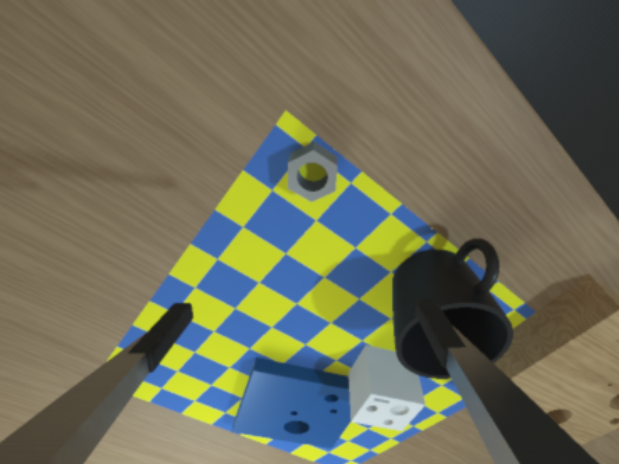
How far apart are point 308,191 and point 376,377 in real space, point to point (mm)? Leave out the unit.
231
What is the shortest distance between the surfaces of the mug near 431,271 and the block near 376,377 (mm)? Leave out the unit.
70
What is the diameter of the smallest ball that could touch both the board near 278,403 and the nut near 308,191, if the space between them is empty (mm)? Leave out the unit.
242
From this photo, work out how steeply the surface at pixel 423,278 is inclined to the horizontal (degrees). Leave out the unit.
83
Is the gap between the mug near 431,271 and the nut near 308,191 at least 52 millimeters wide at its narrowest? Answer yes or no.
Yes
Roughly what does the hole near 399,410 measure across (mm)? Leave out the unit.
22
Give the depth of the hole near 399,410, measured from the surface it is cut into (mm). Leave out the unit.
5
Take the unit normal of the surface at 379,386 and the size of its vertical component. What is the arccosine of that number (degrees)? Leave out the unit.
90
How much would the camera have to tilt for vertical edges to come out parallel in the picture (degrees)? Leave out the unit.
57
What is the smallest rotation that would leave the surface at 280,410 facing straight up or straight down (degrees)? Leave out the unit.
0
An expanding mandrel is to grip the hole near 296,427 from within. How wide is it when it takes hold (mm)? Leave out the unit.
38
